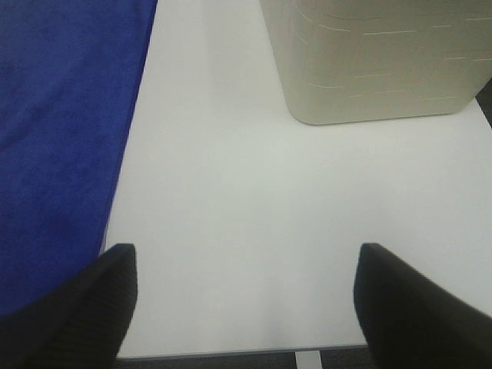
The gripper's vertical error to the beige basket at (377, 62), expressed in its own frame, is 43 mm up.
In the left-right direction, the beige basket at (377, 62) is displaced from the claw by 109 mm to the right.
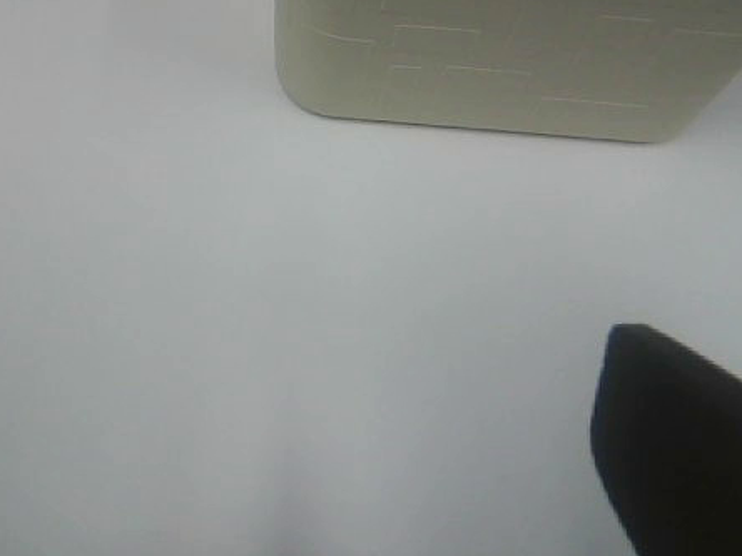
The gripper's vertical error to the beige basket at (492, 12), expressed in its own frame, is 11 mm up.
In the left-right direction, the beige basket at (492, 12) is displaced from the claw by 91 mm to the right.
